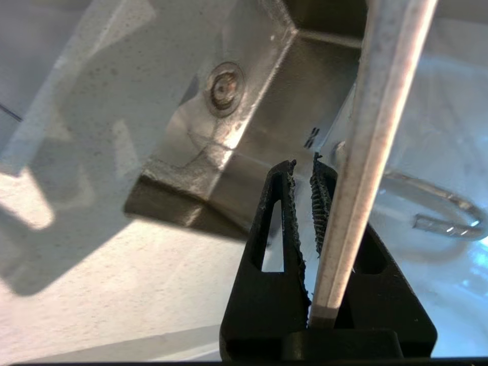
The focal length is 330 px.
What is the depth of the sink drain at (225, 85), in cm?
67.2
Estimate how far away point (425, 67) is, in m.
0.765
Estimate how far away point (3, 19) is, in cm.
33.2
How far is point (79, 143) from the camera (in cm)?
27.0
